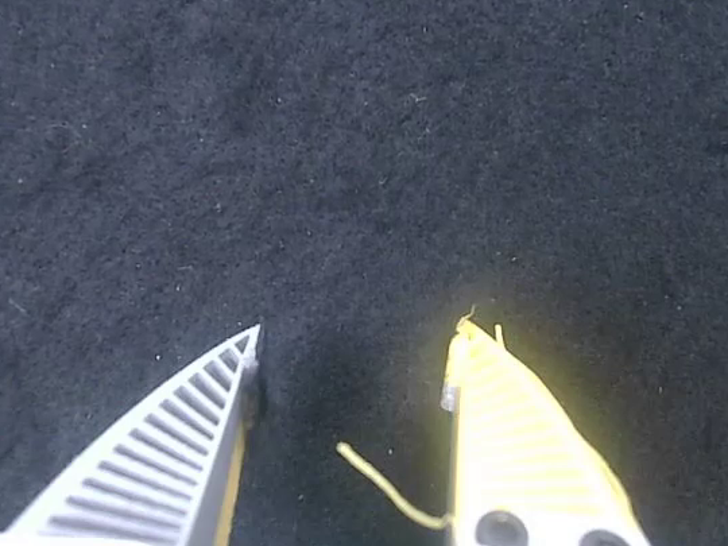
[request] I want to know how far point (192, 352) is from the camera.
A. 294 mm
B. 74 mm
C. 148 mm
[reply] C
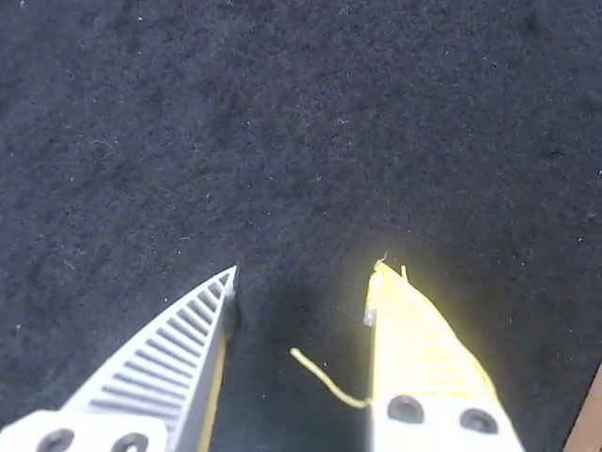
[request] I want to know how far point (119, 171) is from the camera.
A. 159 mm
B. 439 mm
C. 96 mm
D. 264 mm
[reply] A
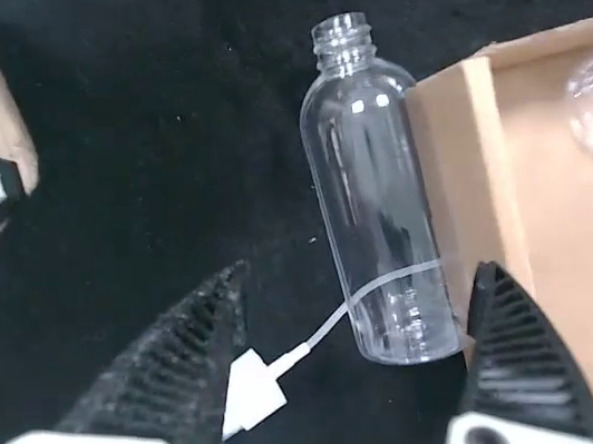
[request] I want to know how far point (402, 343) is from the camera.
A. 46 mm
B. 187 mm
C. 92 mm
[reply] B
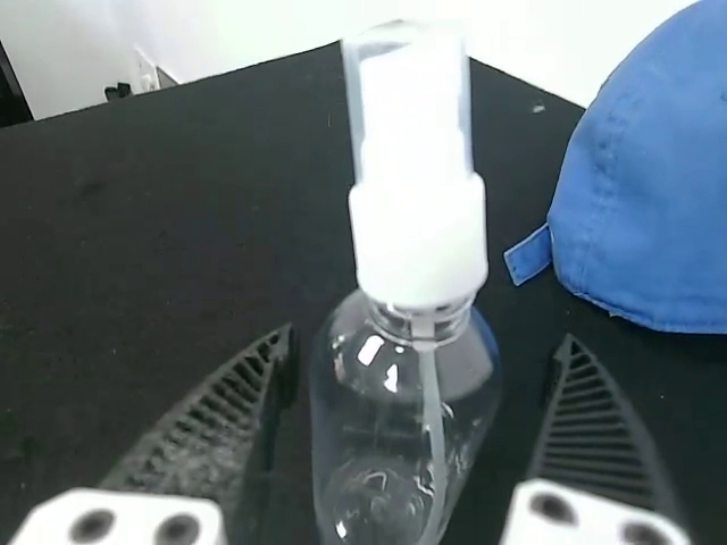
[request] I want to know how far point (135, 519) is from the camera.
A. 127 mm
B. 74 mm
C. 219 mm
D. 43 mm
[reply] B
